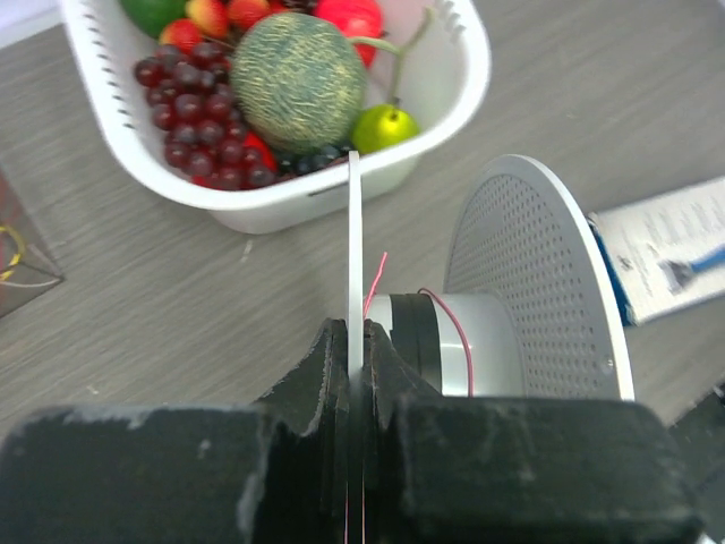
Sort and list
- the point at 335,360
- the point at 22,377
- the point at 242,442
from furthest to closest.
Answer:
1. the point at 22,377
2. the point at 335,360
3. the point at 242,442

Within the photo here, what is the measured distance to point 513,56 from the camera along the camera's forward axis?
51.8 cm

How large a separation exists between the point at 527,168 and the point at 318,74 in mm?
252

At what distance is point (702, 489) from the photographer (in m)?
0.424

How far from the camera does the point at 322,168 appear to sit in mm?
366

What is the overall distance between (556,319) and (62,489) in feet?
0.435

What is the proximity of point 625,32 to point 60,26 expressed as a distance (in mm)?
655

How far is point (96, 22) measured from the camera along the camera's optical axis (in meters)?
0.325

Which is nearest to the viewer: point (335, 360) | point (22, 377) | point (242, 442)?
point (242, 442)

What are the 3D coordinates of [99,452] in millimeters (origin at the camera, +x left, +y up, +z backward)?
(19, -13, -32)

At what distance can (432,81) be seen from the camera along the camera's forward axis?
1.297ft

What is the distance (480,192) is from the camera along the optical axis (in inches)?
8.15

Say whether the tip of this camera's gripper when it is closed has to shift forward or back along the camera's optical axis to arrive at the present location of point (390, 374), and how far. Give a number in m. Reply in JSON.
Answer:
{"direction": "back", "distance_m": 0.054}

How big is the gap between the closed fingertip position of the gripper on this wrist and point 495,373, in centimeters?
5.6

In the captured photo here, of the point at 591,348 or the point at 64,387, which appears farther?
the point at 64,387

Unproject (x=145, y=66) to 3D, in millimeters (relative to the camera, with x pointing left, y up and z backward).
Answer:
(177, 169, -358)

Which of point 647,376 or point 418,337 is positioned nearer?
point 418,337

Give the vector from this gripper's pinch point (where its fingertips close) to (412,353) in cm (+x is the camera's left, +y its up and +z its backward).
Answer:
(-2.1, -1.0, -1.1)

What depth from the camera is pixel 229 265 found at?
1.425ft

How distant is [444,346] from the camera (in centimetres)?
16.3

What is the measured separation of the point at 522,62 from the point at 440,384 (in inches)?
19.20

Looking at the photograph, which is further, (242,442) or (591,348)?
(591,348)

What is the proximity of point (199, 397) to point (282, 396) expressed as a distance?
0.360m

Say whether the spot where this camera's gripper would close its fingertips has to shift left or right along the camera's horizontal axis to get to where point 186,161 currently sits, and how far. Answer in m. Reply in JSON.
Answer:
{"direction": "left", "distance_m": 0.135}

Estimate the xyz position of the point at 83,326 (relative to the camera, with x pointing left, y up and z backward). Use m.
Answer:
(0.261, -0.049, -0.410)

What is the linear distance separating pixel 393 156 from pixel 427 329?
18.5 cm

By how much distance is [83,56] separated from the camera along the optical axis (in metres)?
0.307
